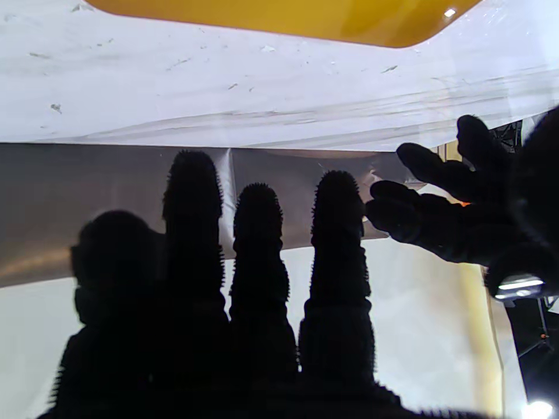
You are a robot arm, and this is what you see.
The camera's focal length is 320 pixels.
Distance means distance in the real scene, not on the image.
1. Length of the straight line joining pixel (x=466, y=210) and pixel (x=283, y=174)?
43.3 centimeters
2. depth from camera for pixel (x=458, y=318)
86.4 centimeters
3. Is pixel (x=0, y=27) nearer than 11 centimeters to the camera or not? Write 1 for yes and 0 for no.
0
